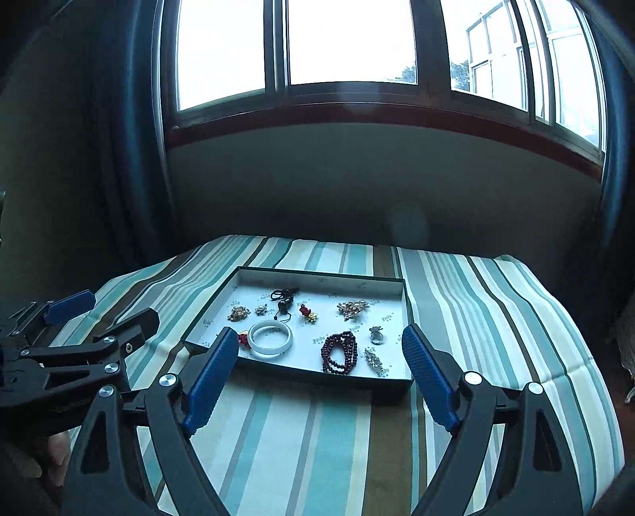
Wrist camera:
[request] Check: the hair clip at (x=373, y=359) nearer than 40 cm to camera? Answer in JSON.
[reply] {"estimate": true}
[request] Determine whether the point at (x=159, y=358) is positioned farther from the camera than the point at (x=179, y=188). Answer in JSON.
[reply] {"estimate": false}
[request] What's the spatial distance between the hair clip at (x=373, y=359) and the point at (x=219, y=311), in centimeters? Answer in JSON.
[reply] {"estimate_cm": 28.2}
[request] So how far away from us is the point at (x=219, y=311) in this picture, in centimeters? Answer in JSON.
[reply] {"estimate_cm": 41.5}
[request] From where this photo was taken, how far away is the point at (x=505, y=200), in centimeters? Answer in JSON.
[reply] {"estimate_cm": 68.1}
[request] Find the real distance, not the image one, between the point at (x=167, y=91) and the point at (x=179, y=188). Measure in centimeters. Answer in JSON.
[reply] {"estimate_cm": 50.2}
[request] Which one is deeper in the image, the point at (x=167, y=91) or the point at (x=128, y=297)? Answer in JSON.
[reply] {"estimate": "point at (x=167, y=91)"}
